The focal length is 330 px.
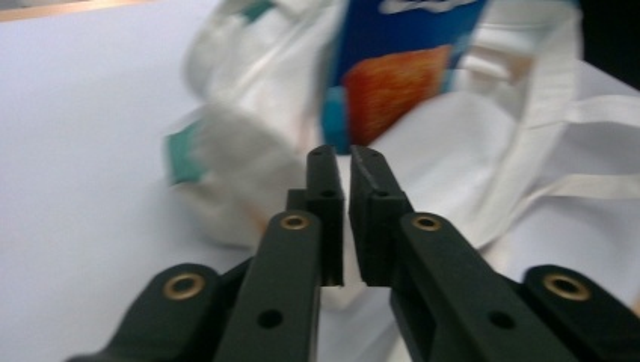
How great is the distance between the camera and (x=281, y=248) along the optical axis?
6.9cm

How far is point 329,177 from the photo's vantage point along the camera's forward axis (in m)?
0.096

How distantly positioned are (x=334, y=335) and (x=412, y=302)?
122 mm

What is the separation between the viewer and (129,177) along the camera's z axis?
222mm

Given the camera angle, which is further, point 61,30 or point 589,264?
point 61,30

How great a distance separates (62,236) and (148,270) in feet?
0.183

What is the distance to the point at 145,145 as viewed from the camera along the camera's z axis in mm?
241

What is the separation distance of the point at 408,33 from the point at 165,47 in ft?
0.844

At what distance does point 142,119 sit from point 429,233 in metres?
0.253

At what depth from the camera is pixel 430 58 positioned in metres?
0.186

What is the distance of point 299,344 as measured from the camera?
0.156 ft

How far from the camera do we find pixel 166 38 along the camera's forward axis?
331 mm

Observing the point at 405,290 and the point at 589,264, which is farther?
the point at 589,264

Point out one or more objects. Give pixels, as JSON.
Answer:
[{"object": "blurred bag", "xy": [453, 144]}]

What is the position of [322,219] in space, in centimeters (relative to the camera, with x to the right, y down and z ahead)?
(0.1, 1.0, 8.6)

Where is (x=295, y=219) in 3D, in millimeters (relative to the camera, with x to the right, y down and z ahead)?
(-6, 9, 80)

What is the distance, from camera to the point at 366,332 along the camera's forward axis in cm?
18.5

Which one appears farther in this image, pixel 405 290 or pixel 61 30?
pixel 61 30
